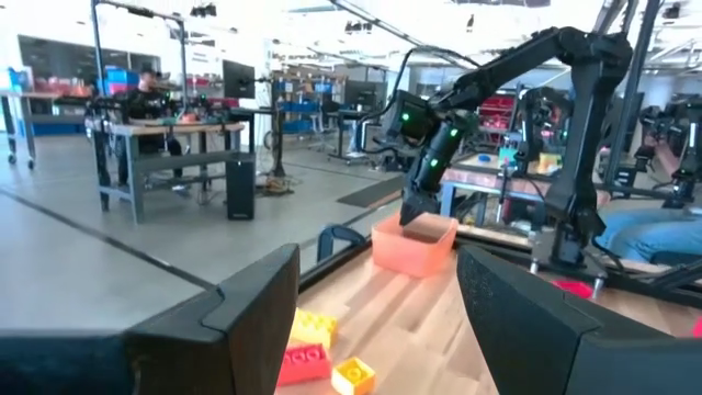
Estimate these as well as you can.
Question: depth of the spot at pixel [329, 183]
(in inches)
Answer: About 203.9 inches.

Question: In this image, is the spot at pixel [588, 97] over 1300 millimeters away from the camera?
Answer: No.

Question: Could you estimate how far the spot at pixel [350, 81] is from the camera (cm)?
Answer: It's roughly 517.2 centimeters from the lens.

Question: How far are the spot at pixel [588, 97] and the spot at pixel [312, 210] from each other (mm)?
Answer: 3534 millimeters

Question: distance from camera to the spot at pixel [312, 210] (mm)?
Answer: Looks like 4007 millimeters.

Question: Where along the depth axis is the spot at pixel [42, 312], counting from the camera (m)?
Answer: Roughly 1.885 meters from the viewpoint.

